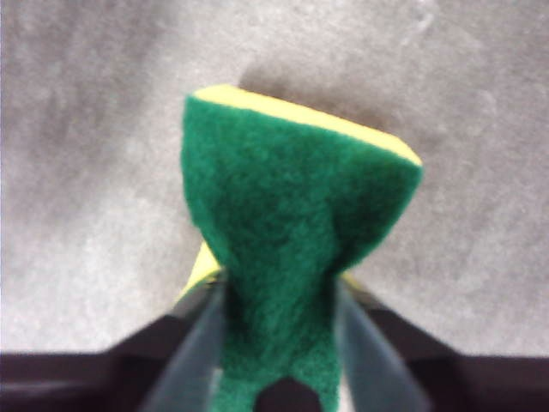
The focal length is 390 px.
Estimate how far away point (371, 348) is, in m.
0.093
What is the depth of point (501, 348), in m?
0.138
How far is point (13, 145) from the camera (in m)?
0.140
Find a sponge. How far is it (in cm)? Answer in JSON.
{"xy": [296, 189], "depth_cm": 10.8}
